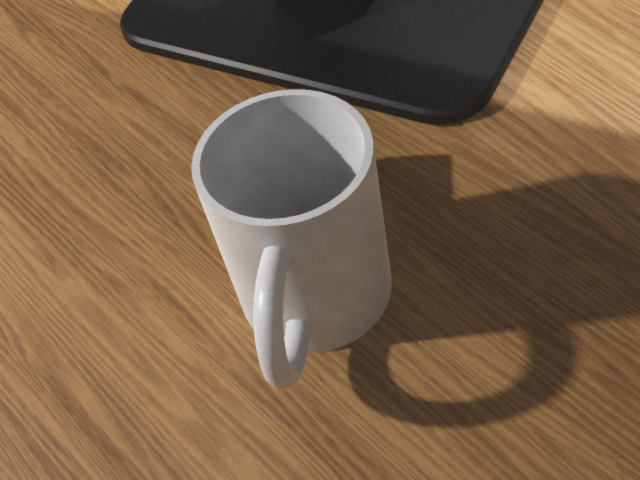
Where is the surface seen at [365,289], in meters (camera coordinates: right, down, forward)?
(0.018, 0.019, 0.338)

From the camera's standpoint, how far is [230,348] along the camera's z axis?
1.191 ft

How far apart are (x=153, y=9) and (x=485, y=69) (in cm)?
19.4

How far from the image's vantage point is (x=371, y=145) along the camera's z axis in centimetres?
30.6

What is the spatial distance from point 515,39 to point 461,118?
56mm

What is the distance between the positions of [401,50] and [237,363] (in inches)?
7.34

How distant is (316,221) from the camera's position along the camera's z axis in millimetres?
292

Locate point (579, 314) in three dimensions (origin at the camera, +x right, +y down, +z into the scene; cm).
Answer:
(10.4, 3.0, 35.0)

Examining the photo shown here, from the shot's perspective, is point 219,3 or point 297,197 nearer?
point 297,197

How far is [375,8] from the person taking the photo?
467mm

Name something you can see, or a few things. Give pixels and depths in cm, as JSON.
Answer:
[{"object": "mug", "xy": [315, 248], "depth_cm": 30.3}]

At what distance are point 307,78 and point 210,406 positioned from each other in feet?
0.588

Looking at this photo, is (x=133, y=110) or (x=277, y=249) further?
(x=133, y=110)

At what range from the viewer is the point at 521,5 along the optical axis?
1.483 ft

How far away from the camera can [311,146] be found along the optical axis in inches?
13.74

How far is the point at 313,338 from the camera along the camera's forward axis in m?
0.347

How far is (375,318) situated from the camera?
358 millimetres
